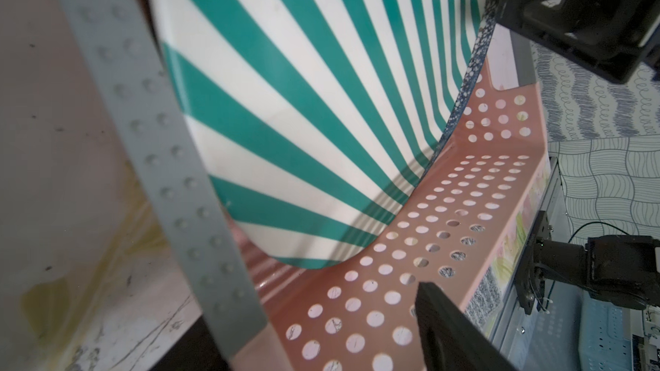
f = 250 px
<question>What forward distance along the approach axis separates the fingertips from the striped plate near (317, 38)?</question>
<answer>39 mm</answer>
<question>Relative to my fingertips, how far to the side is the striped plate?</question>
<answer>Left by 5 mm</answer>
